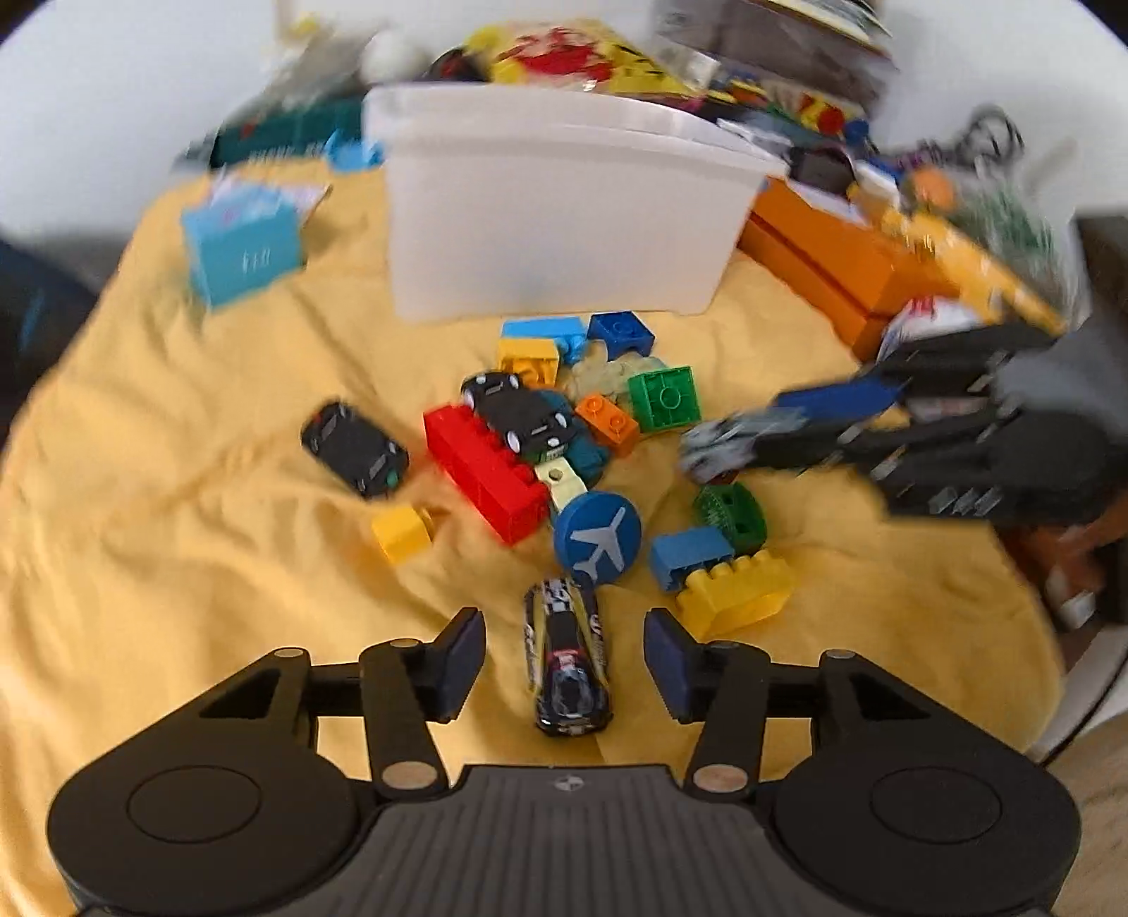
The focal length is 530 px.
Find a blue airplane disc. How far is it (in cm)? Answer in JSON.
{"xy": [598, 540], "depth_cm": 21.1}
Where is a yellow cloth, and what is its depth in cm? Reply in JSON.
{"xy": [177, 537], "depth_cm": 18.3}
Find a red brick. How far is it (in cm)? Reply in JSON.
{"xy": [487, 473], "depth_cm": 21.3}
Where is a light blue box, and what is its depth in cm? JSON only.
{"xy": [244, 247], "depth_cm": 28.6}
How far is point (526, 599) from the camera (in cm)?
20.0
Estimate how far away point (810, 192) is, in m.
0.412
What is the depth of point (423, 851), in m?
0.044
